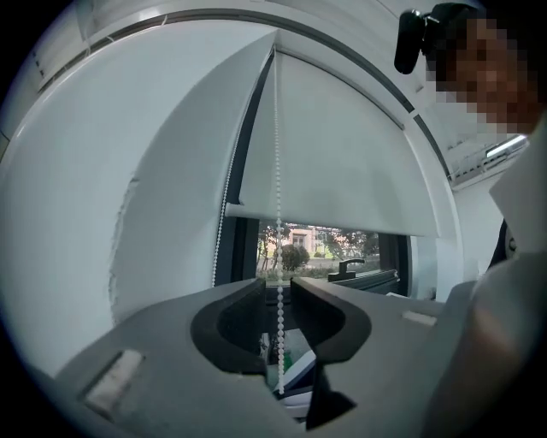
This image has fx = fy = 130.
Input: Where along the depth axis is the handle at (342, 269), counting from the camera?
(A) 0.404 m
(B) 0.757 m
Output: A
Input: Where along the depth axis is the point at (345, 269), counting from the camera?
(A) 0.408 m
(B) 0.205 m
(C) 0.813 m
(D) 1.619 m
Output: A
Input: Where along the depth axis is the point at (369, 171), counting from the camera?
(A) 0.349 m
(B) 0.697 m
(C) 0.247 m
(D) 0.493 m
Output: A
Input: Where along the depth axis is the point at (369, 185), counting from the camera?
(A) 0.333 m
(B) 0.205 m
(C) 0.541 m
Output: A
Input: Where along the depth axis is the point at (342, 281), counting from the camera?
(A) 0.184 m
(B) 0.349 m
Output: B
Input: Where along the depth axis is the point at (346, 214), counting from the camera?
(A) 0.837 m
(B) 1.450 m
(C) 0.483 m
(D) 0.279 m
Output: D
